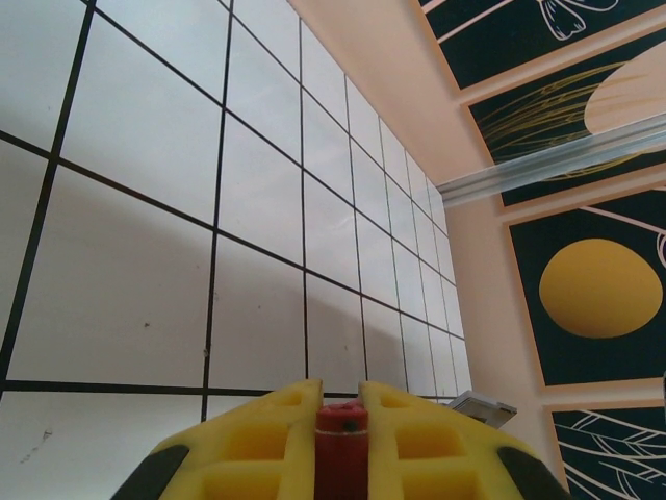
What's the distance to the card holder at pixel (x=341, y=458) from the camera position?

63 mm

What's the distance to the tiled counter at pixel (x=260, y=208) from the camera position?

315 mm

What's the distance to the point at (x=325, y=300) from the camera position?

365 mm

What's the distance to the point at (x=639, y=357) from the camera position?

653 mm

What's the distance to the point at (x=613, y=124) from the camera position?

733 mm

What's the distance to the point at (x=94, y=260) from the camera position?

194 mm

